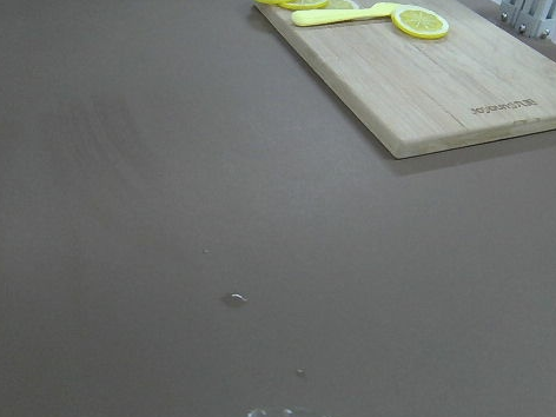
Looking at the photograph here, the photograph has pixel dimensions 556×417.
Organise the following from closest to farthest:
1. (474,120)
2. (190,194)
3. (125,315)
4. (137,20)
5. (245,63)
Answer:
(125,315)
(190,194)
(474,120)
(245,63)
(137,20)

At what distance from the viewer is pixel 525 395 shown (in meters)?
0.274

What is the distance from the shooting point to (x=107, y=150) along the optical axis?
410 mm

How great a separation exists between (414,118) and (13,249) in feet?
1.018

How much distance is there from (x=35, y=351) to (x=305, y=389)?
13.7cm

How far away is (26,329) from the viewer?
0.931ft

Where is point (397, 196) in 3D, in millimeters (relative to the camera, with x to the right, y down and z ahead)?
(87, -9, 394)

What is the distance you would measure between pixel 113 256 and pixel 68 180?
8.4 cm

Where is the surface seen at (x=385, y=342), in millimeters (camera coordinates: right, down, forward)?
(59, 73, 294)

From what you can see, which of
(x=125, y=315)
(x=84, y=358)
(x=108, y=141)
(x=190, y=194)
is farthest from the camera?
(x=108, y=141)

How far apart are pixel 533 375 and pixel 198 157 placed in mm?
266

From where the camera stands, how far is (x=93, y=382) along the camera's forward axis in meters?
0.263

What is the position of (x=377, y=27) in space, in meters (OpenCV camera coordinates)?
(0.106, -0.191, 0.584)

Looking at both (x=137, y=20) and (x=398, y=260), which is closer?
(x=398, y=260)

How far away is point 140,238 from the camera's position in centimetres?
34.1

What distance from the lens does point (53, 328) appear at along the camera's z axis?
286 mm

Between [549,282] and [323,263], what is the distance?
0.471 feet

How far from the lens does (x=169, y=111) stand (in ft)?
1.505

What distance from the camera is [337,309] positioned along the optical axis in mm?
310

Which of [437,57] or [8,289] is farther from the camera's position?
[437,57]

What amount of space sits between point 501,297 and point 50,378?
25.5cm

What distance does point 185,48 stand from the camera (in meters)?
0.550

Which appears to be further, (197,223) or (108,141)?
(108,141)
